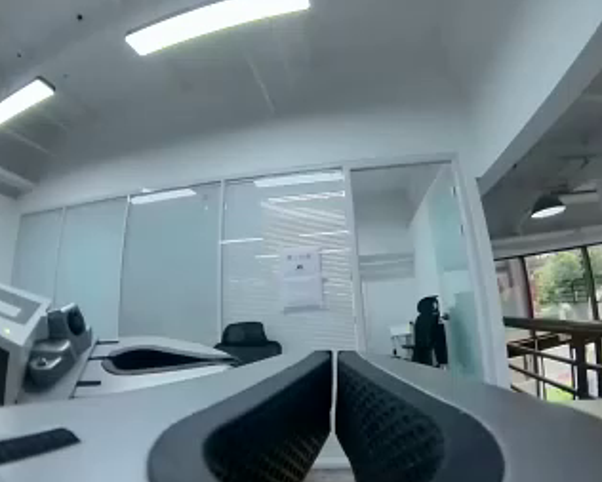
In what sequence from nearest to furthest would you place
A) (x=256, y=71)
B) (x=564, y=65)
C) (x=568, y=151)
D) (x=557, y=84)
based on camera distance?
(x=564, y=65), (x=557, y=84), (x=256, y=71), (x=568, y=151)

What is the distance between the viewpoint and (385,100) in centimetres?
235.3

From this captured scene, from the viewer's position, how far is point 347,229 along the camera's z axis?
223.9cm

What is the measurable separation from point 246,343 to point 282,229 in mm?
927

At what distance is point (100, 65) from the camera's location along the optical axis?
2.434 m

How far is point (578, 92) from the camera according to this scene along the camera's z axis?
0.933 meters

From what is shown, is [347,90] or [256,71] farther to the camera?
[347,90]

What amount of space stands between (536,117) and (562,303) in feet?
18.000

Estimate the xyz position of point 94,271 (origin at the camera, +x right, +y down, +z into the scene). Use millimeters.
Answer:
(-2153, 337, 2749)

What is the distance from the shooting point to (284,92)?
2.606m

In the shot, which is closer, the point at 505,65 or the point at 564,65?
the point at 564,65

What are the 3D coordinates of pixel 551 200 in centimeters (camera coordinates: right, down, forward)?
(343.3, -51.1, 306.8)

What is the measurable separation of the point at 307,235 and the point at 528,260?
5133 mm

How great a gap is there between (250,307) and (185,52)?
7.970ft

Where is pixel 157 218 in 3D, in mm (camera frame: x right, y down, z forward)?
(-1378, -204, 2666)

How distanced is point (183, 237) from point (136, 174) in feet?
3.268

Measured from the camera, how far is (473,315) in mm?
1974

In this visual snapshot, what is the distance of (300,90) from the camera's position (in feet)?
8.434

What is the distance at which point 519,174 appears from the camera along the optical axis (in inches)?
162.31

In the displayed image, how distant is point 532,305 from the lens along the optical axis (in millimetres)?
4568

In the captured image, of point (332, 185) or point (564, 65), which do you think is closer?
point (564, 65)

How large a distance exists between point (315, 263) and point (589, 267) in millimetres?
6254

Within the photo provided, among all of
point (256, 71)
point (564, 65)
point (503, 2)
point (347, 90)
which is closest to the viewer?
point (564, 65)
